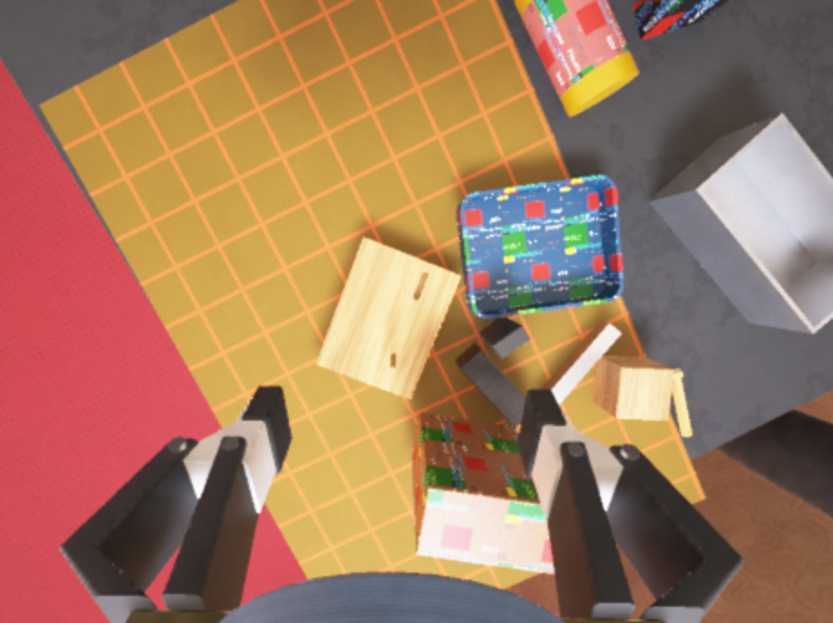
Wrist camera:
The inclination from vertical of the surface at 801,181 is 0°.
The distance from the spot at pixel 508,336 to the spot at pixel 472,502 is 11.2 centimeters.
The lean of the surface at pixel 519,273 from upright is 90°.
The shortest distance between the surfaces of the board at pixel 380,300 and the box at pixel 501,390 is 2.5 centimeters.
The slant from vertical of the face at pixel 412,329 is 90°.
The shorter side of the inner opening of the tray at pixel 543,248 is 9.1 centimeters.
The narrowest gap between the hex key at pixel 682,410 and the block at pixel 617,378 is 0.6 centimeters.
